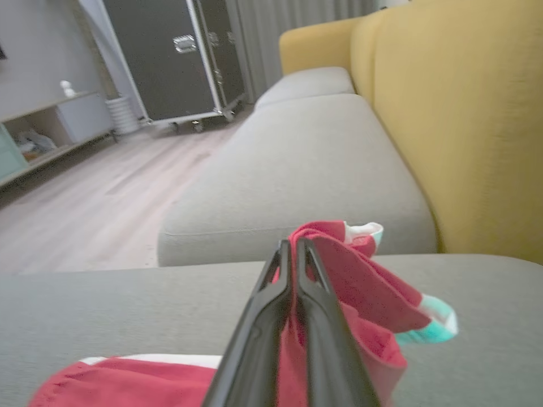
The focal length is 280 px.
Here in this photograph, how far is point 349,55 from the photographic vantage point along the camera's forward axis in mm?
2324

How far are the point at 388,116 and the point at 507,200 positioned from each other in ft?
2.232

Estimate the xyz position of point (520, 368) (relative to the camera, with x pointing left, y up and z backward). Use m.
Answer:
(-0.204, -0.135, -0.199)

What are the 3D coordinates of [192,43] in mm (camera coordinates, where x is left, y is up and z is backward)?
(607, 1226, -2272)

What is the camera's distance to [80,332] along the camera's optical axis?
0.317 metres

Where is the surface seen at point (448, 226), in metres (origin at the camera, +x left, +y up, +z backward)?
(-0.315, -0.041, -0.473)

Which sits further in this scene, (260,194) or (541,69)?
(260,194)

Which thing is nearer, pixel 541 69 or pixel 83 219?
pixel 541 69

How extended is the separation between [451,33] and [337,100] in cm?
76.2

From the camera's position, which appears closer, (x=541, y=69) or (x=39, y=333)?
(x=541, y=69)

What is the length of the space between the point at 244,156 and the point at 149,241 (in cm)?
69.3

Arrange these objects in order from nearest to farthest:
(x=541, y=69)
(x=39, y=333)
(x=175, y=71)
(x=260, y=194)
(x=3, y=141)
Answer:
(x=541, y=69) → (x=39, y=333) → (x=260, y=194) → (x=3, y=141) → (x=175, y=71)

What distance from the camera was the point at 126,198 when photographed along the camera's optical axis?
1.645 m

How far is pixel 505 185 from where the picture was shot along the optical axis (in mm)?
366

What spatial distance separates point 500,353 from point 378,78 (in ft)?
4.008

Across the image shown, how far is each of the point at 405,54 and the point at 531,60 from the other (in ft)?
1.633

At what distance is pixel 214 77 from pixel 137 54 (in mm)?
621

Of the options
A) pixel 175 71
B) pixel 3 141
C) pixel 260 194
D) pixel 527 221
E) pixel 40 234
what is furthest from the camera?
pixel 175 71

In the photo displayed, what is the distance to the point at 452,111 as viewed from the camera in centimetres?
44.8

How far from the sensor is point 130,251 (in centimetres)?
117.2

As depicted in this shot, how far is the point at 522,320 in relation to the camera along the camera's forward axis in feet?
0.780

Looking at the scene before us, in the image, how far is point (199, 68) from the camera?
2355 mm

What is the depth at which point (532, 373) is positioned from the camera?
0.193 metres
